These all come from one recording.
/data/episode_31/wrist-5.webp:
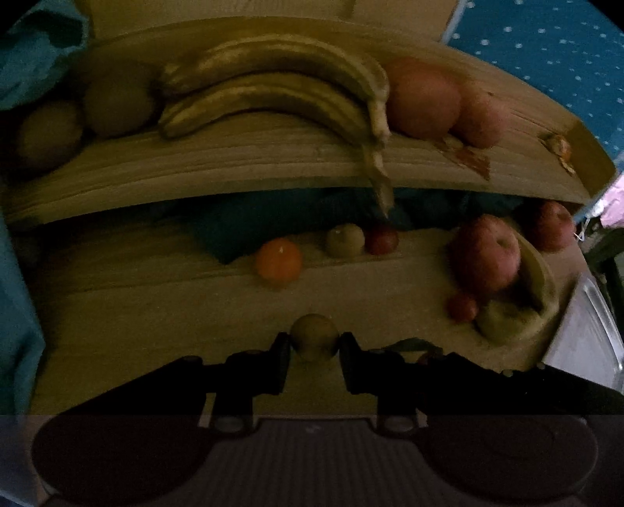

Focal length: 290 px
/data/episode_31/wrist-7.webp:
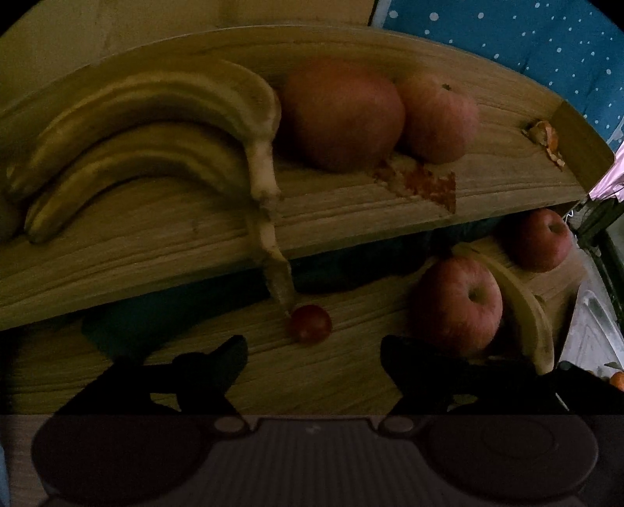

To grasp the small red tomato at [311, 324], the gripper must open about 2.8 cm.
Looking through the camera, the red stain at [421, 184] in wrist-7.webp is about 16.9 cm away.
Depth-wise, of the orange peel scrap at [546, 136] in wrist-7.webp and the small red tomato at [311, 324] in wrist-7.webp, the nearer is the small red tomato.
